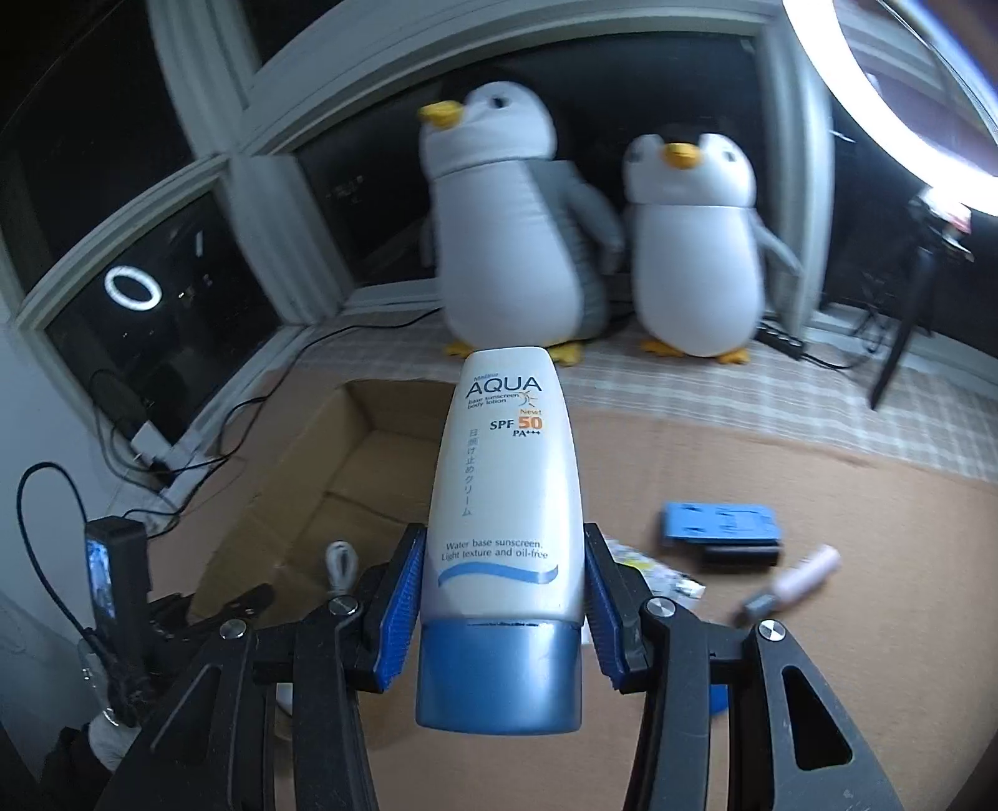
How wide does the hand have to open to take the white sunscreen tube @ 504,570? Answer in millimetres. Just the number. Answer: 43
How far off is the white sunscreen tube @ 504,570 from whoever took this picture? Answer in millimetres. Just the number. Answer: 91
